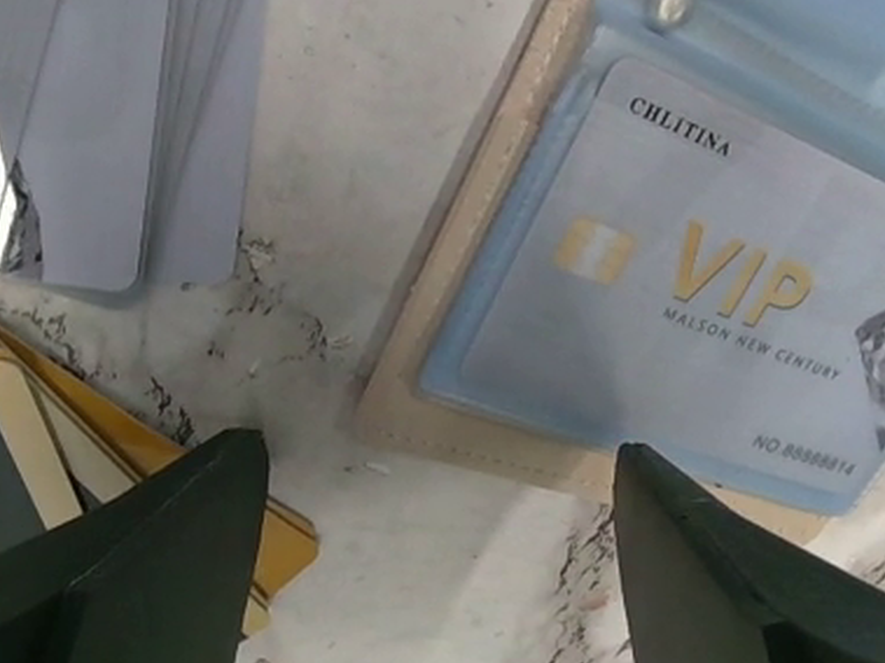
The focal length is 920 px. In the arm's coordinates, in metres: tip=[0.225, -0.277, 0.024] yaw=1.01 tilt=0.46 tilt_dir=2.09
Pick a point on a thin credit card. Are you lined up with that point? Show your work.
Thin credit card: at (706, 292)
Where the gripper would land: (426, 451)
Offset right in the picture ≈ 0.045 m
Offset up in the picture ≈ 0.027 m
Picture right, in the arm's axes = (cos(yaw), sin(yaw)) = (cos(1.01), sin(1.01)) = (0.532, 0.847)
Picture up, in the arm's axes = (-sin(yaw), cos(yaw)) = (-0.847, 0.532)
Move = offset right · picture right + offset up · picture up = 0.045 · (0.532, 0.847) + 0.027 · (-0.847, 0.532) = (0.001, 0.052) m
Goal = tip + move = (0.225, -0.277) + (0.001, 0.052) = (0.226, -0.225) m
Distance to move = √(0.001² + 0.052²) = 0.052 m
Lined up (within 0.02 m)? 0.052 ≥ 0.02, so no
